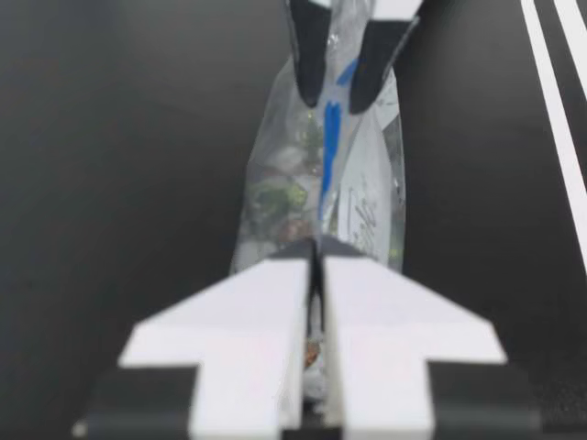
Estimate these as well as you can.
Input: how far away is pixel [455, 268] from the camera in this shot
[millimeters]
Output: 296 millimeters
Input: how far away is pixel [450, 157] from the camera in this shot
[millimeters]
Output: 344 millimeters
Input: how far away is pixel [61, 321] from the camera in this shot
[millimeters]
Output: 258 millimeters
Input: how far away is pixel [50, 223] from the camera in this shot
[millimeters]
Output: 288 millimeters
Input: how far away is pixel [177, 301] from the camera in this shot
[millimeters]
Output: 267 millimeters
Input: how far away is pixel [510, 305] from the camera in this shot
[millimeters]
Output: 284 millimeters
